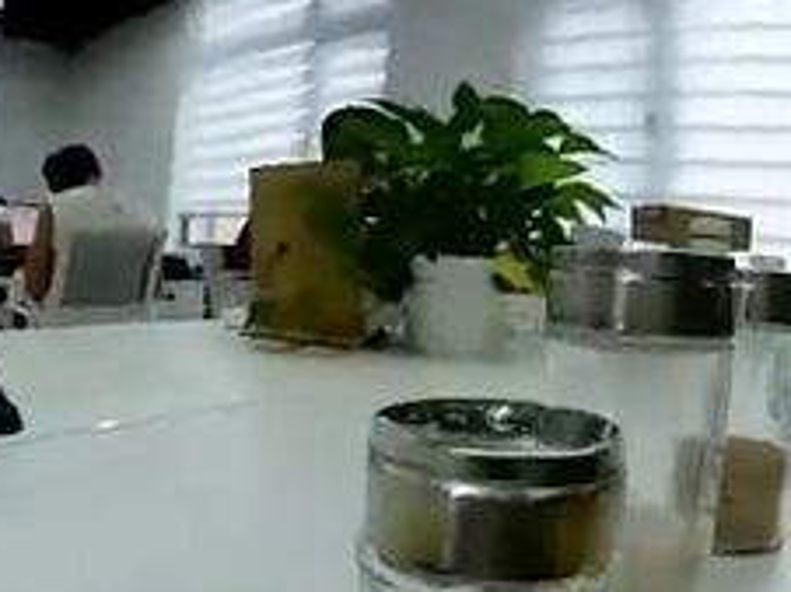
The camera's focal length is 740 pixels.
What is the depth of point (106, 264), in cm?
229.2
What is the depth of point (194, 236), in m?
3.959
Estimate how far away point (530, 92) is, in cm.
268.3
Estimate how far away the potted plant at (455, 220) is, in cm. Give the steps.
Real size ≈ 31.4 cm
Endpoints: (356, 250), (587, 181)
Apparent size = √((587 - 356)² + (250 - 181)²) = 241 px
Depth = focal length × real size / apparent size = 740 × 31.4 / 241 = 96.4 cm
